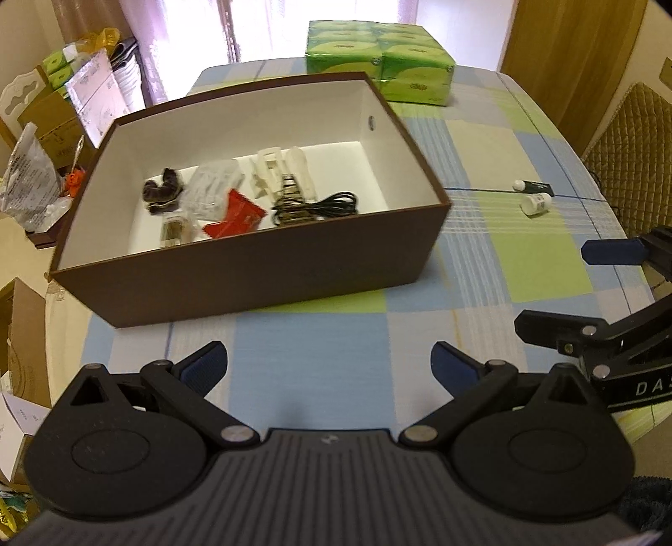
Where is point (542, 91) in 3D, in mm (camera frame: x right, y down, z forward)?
(630, -527, 658)

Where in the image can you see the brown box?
[251,269]

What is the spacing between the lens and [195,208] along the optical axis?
1.153 feet

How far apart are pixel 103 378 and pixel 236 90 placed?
367 mm

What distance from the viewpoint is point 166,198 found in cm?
35.7

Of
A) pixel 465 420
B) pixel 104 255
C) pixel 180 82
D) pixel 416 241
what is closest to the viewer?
pixel 465 420

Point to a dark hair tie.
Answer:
(164, 191)

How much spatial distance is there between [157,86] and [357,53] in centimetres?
144.8

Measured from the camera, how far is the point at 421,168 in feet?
0.846

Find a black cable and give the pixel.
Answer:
(331,204)

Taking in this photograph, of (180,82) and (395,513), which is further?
(180,82)

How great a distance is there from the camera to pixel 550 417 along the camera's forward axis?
0.182ft

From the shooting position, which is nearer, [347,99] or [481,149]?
[347,99]

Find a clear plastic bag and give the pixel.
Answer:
(211, 187)

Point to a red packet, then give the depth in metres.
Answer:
(237, 214), 0.326 metres

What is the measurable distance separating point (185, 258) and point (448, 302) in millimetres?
252

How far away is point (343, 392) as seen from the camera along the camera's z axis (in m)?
0.263

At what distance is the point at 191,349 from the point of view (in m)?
0.282

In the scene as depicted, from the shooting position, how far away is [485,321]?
296 millimetres

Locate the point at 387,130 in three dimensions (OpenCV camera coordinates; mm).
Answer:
(63, -153, 320)

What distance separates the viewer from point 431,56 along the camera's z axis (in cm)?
43.7

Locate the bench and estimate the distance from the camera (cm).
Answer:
(311,348), 28.5 cm

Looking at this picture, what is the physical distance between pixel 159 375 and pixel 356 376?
8.39 inches
